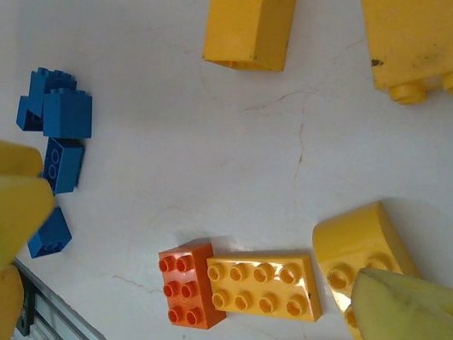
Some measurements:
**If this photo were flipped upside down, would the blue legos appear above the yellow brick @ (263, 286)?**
no

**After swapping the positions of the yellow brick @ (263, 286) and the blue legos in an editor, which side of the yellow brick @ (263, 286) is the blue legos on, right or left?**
right

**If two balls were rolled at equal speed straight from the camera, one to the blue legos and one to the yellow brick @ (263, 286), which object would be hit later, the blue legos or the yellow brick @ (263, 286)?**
the blue legos

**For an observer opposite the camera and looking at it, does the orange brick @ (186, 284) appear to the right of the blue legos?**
no

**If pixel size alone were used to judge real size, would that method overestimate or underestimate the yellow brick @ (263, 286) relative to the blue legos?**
overestimate

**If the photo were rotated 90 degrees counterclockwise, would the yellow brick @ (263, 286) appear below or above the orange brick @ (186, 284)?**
above

